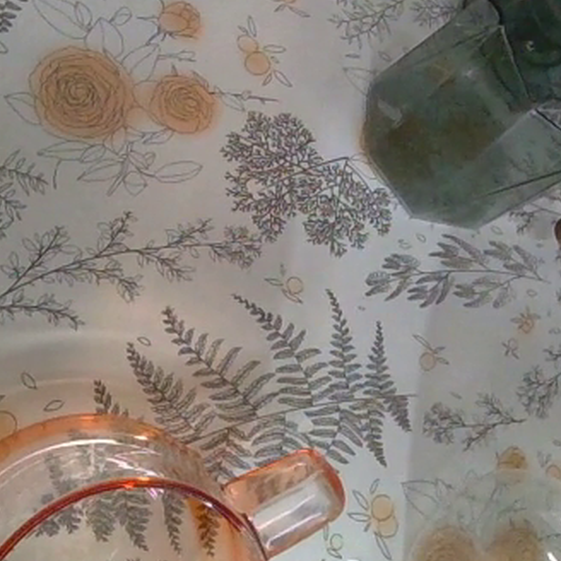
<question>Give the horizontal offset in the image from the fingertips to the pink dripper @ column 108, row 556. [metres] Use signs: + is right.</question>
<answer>-0.066</answer>
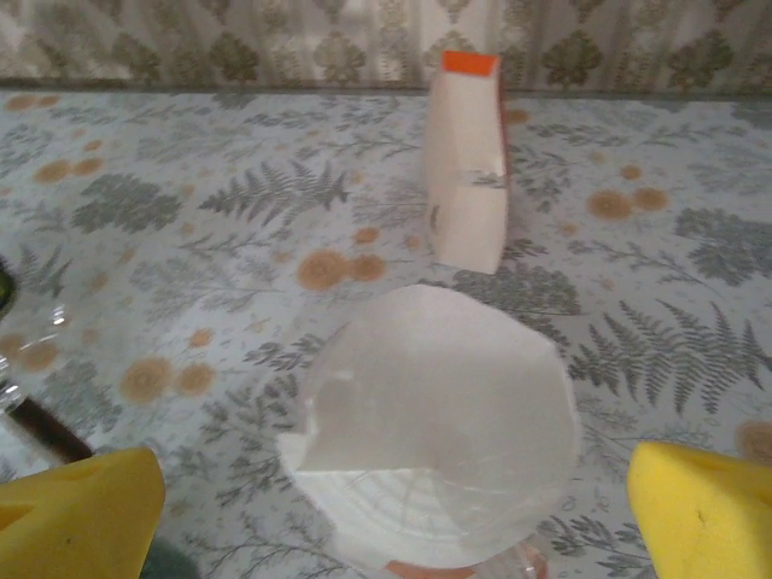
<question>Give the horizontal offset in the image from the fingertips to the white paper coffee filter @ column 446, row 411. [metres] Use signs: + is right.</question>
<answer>0.026</answer>
